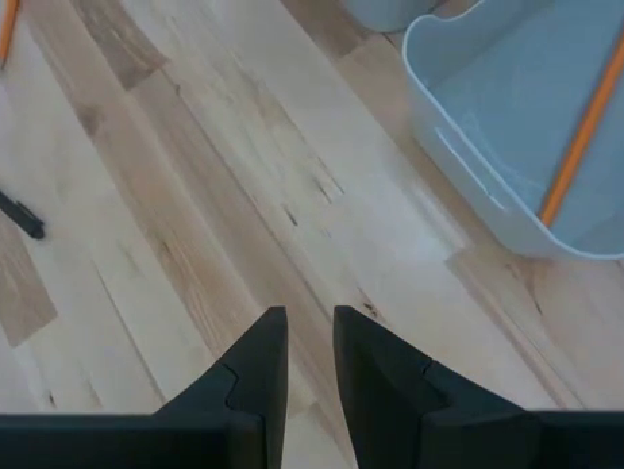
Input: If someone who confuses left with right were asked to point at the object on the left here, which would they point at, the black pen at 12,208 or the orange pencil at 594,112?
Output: the orange pencil
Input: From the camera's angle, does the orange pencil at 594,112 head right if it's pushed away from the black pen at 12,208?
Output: yes
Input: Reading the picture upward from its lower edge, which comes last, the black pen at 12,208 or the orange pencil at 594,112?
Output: the orange pencil
